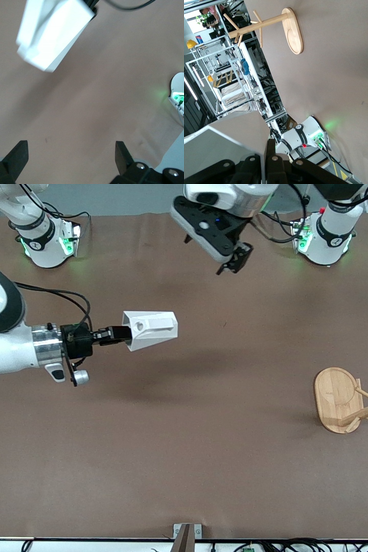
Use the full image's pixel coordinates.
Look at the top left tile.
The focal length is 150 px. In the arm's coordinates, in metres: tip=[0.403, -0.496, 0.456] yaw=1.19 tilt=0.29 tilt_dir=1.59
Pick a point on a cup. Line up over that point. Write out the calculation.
Cup: at (53, 34)
Where the gripper would land: (49, 111)
Offset right in the picture ~ -0.010 m (as if seen from straight overhead; perspective puts the point's pixel right of the landing spot)
Offset up in the picture ~ 0.166 m
Picture right, in the arm's axes = (cos(yaw), sin(yaw)) = (cos(1.19), sin(1.19)) = (0.372, 0.928)
Picture up, in the arm's axes = (-sin(yaw), cos(yaw)) = (-0.928, 0.372)
Move = offset right * picture right + offset up * picture up = -0.010 * (0.372, 0.928) + 0.166 * (-0.928, 0.372) = (-0.158, 0.052) m
New position = tip + move = (0.403, -0.496) + (-0.158, 0.052) = (0.245, -0.444) m
Length of the move = sqrt((-0.158)**2 + 0.052**2) = 0.166 m
Lined up to begin with (within 0.02 m)? 0.166 >= 0.02, so no
